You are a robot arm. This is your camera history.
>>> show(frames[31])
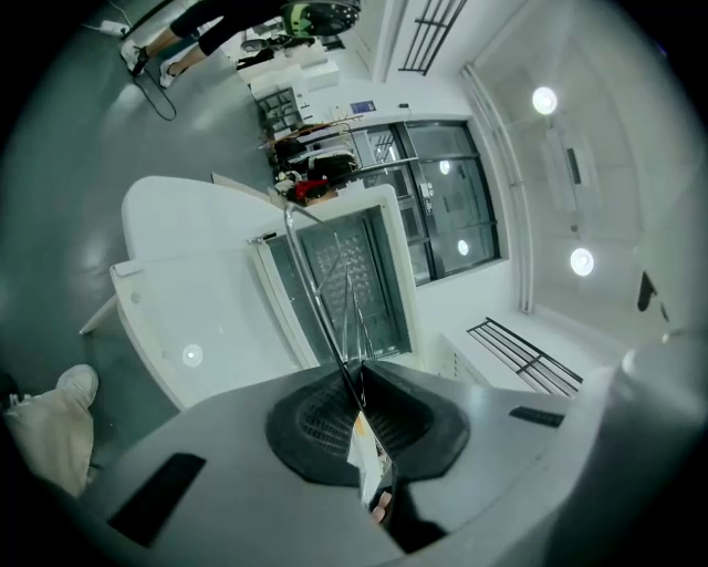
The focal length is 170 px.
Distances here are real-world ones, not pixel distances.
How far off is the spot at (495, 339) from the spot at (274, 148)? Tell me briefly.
Looks like 19.1 ft.
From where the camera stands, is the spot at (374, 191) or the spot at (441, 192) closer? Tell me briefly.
the spot at (374, 191)
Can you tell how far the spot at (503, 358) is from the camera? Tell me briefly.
About 7.6 ft from the camera.
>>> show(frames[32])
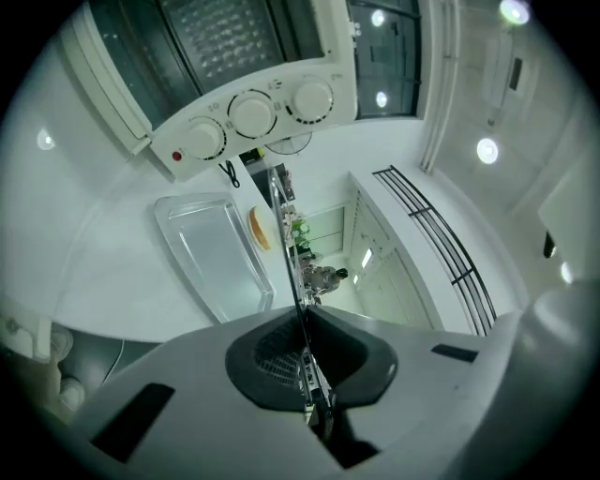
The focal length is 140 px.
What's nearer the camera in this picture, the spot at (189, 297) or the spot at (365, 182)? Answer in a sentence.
The spot at (189, 297) is closer.
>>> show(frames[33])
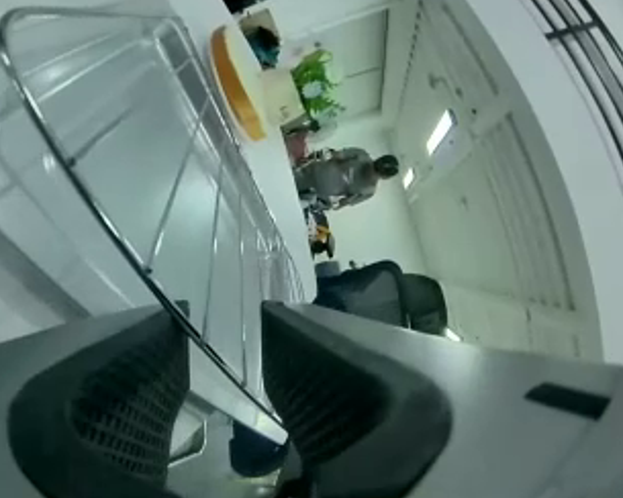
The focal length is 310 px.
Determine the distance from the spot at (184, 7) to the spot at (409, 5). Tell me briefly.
Around 14.2 ft, point to point.
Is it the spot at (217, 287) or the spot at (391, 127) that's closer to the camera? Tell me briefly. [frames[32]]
Closer: the spot at (217, 287)
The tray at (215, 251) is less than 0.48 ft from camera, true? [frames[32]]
No
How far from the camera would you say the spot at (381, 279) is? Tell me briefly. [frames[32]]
12.8 ft, roughly.
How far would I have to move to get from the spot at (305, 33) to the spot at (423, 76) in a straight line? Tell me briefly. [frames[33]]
Just about 6.3 ft.
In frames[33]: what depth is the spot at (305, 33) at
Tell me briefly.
Maybe 10.9 ft.
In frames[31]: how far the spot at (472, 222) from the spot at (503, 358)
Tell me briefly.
Close to 9.6 ft.
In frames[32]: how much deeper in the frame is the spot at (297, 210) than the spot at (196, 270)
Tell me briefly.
Roughly 12.5 ft.
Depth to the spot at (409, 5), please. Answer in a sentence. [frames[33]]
That's 10.6 ft.
